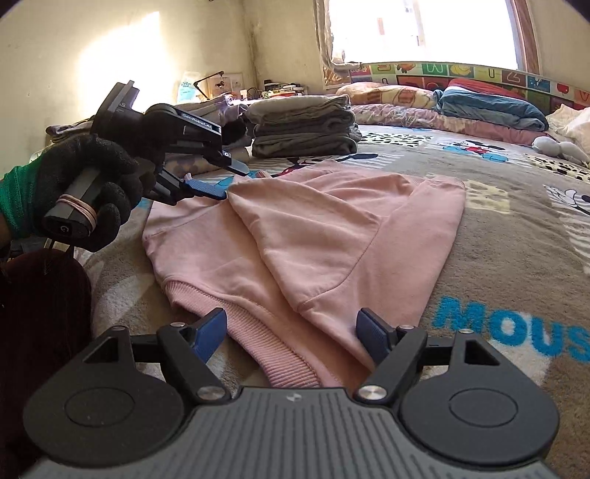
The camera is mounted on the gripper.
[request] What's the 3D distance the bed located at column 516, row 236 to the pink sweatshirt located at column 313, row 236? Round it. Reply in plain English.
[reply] Estimated: 0.21m.
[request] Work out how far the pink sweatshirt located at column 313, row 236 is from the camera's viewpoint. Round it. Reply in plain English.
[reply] 0.22m or so.
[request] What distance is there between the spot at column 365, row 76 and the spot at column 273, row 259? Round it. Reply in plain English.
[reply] ~1.84m
